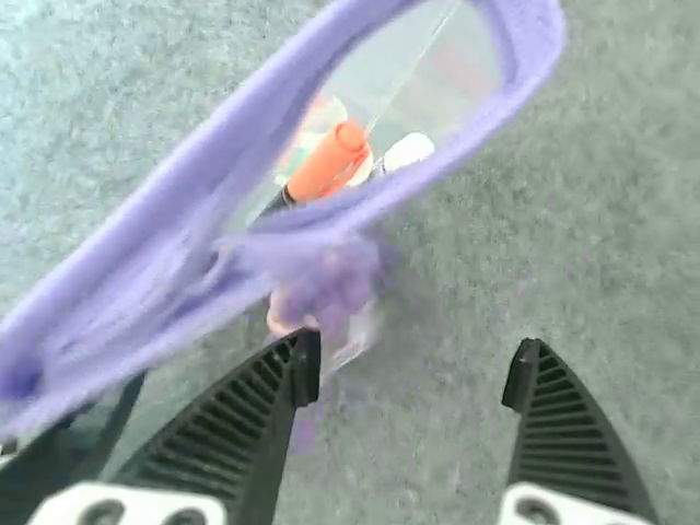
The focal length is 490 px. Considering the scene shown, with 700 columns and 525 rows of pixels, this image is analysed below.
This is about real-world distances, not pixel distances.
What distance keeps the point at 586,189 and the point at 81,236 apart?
30.0 cm

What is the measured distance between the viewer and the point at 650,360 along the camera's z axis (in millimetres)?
283

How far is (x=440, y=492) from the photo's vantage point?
0.27m

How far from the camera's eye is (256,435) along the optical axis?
3.56 inches

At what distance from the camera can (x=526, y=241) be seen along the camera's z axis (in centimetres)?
29.1

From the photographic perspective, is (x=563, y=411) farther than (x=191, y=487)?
Yes

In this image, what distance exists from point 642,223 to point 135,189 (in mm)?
301

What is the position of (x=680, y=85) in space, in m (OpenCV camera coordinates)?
(0.196, -0.108, 0.302)

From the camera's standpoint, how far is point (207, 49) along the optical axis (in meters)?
0.30

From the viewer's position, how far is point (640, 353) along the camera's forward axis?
11.14 inches

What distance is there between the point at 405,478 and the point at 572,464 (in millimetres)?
210

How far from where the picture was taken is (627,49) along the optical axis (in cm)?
30.5

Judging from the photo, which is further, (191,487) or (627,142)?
(627,142)

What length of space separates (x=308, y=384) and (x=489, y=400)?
193 millimetres

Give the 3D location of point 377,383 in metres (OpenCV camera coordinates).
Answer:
(0.010, 0.069, 0.281)

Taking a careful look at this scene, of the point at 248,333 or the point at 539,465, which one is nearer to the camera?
the point at 539,465

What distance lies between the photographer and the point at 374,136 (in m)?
0.30
